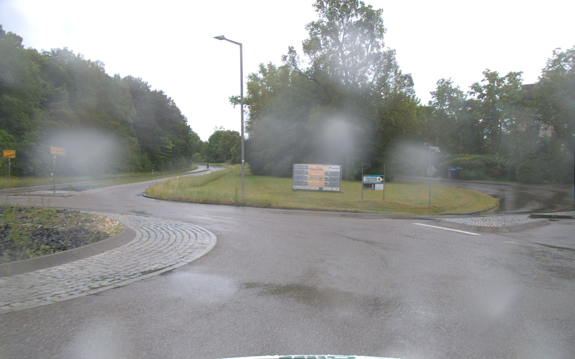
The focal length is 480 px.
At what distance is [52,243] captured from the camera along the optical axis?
359 inches

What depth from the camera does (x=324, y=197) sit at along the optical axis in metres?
29.2

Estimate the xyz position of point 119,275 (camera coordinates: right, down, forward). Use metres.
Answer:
(-2.62, 1.43, 7.31)

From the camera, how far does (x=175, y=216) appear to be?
17.1 meters

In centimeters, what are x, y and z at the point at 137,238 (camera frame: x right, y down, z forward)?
(-368, 140, 1149)

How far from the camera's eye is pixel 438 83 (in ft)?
254

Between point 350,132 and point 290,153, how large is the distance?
1260cm

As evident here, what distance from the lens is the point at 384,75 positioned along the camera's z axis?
5652cm

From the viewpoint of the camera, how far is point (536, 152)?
63679mm

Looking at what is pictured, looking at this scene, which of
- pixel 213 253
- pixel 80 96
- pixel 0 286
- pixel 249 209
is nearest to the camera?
pixel 0 286

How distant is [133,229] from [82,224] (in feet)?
4.48

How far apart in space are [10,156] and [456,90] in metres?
62.0

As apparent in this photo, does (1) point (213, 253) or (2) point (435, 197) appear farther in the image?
(2) point (435, 197)

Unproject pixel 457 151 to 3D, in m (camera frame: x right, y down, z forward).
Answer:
(24.38, -3.58, 71.48)

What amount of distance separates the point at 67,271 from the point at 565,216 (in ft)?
63.0

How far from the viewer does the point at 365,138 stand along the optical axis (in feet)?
201

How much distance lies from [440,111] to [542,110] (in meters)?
24.3

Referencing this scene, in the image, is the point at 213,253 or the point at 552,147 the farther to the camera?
the point at 552,147

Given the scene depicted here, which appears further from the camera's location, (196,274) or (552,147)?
(552,147)

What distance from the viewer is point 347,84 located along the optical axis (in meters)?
58.0

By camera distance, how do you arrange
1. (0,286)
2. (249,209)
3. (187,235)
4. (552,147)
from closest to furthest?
(0,286) < (187,235) < (249,209) < (552,147)

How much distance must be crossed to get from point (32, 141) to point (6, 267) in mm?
49674

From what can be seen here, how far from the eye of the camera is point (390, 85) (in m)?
55.8
